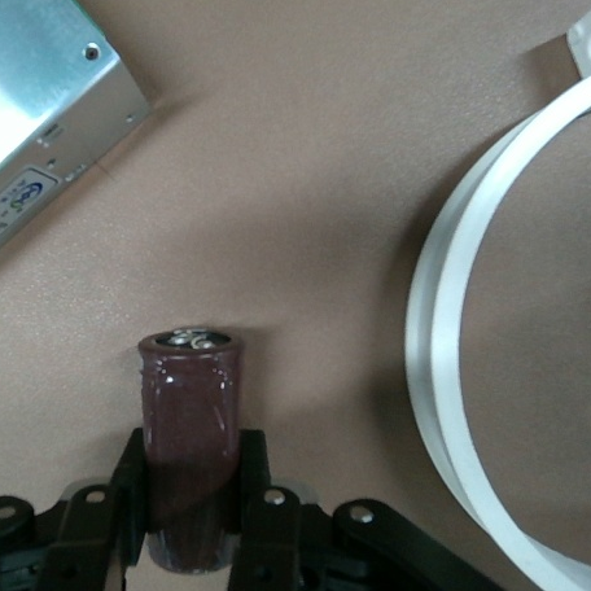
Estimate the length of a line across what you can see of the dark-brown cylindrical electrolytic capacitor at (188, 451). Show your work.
Real span ≈ 2.5 cm
Endpoints: (145, 451), (239, 451)
Span in the image = 239 - 145 = 94 px
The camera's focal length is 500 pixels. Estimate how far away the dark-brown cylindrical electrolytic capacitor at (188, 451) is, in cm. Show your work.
Depth = focal length * real span / span in the image = 500 * 2.5 / 94 = 13.3 cm
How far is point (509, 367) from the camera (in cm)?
15.5
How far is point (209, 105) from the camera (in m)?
0.16
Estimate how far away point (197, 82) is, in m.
0.16
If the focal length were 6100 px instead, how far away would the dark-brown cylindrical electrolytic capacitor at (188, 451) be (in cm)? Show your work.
Depth = focal length * real span / span in the image = 6100 * 2.5 / 94 = 162.2 cm
